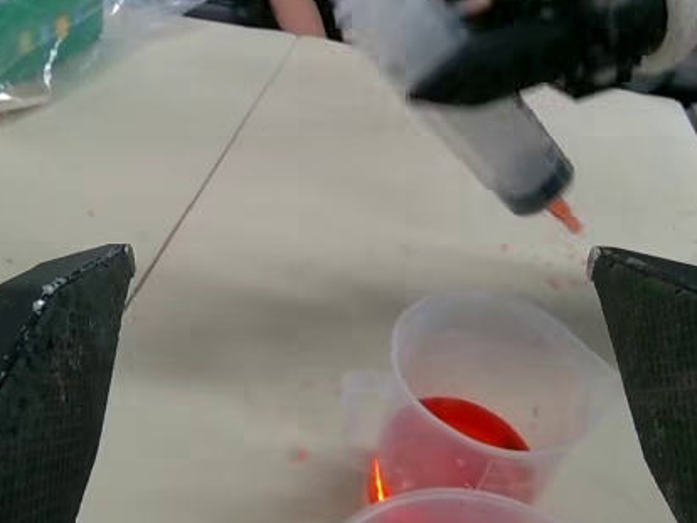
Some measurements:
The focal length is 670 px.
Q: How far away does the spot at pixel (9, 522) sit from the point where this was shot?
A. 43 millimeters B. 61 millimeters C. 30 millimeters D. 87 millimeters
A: B
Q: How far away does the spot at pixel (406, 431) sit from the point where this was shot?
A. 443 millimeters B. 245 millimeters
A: B
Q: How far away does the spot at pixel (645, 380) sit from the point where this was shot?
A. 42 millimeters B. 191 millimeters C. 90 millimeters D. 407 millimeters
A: C
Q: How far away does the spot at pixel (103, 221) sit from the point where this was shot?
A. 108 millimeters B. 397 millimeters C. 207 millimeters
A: B
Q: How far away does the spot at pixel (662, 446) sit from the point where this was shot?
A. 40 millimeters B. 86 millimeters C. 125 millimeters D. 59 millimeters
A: B
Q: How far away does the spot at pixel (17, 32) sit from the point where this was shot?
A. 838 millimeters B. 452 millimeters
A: B
